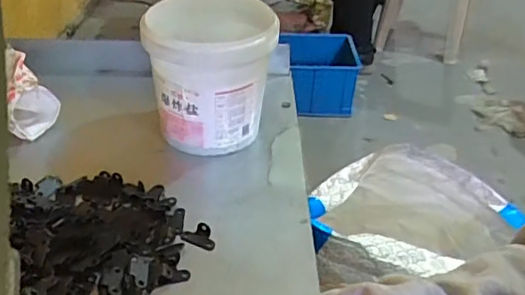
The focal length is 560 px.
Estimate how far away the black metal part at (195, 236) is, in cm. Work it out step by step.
Edge pixels: (181, 239), (213, 240)
Real size ≈ 2.6 cm
Size in the image = √((213 - 181)² + (240 - 239)²) = 32 px
Distance = focal length × real size / size in the image = 560 × 2.6 / 32 = 45.5 cm
